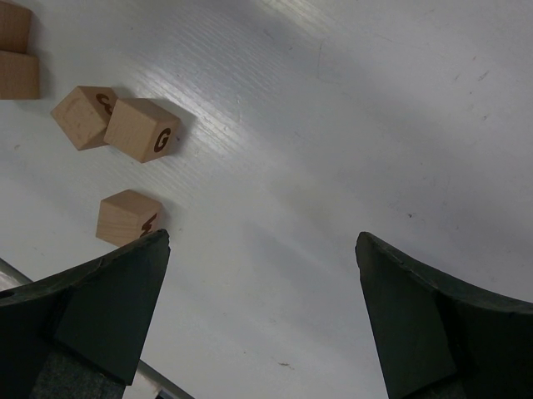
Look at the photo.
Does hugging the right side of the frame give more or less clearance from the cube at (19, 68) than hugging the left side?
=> more
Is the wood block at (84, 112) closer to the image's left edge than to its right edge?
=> yes
